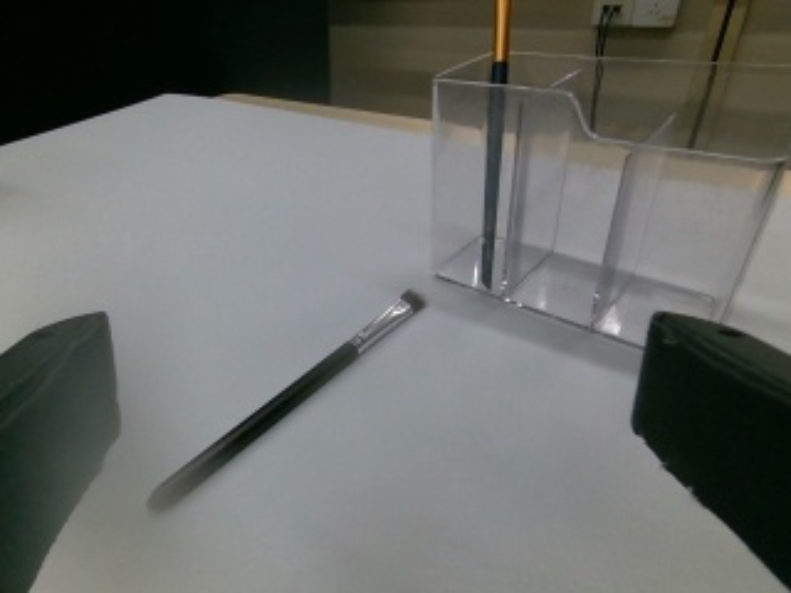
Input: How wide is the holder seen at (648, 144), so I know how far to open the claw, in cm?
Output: about 12.6 centimeters
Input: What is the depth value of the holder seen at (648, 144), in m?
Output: about 0.184 meters
